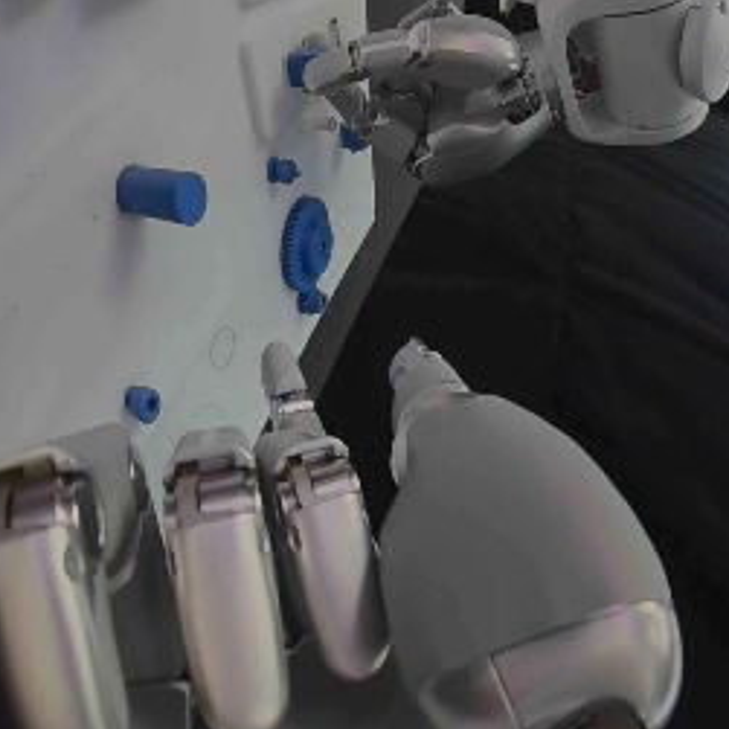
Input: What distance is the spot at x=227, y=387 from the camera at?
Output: About 26.3 cm.
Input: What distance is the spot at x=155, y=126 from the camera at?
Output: About 15.2 cm.
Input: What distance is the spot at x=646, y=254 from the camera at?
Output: About 98.5 cm.
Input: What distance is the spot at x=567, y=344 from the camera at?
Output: About 80.8 cm.
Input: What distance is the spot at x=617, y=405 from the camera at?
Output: About 72.3 cm.
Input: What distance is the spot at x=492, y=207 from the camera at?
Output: About 106.2 cm.
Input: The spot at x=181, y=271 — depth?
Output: About 18.8 cm.
